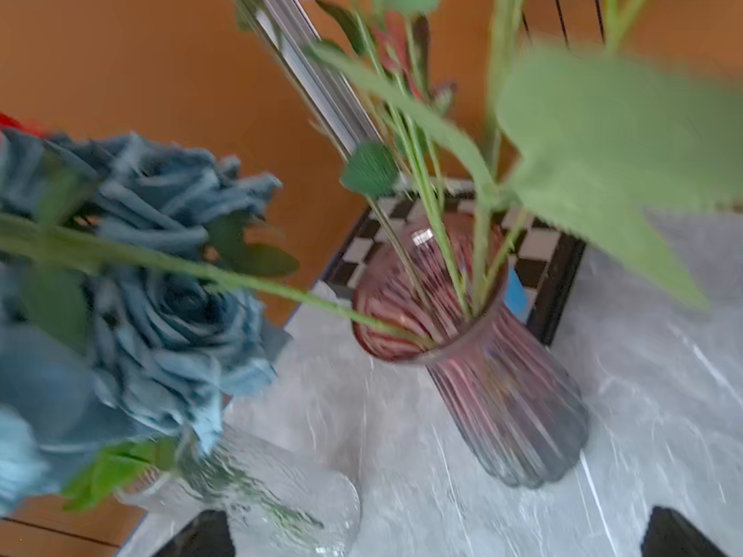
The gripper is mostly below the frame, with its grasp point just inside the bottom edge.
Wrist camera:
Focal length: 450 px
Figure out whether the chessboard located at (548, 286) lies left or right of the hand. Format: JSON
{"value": "right"}
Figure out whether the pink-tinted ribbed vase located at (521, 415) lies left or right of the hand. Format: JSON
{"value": "right"}
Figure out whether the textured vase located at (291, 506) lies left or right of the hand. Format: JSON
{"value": "left"}
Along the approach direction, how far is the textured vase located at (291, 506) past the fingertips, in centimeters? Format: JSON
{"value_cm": 19.0}
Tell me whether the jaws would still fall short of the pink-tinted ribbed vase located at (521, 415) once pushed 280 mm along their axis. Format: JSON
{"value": false}
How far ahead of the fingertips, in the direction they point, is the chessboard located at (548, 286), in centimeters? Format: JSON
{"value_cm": 32.9}
